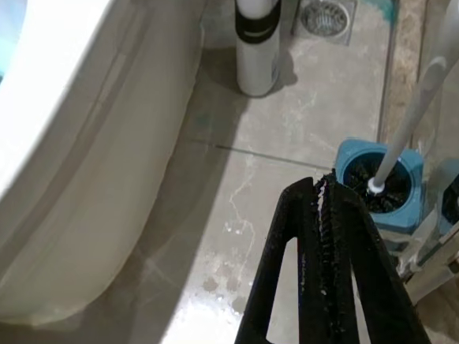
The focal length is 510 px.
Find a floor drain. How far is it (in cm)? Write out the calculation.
Location: (323, 20)
Endpoints: (297, 11), (352, 22)
Apparent size = √((352 − 297)² + (22 − 11)²) = 56 px
Actual size ≈ 9.7 cm
Distance from the camera = focal length × actual size / apparent size = 510 × 9.7 / 56 = 88.3 cm
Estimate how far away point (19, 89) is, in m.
0.343
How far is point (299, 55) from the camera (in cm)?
85.0
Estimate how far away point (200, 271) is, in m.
0.716
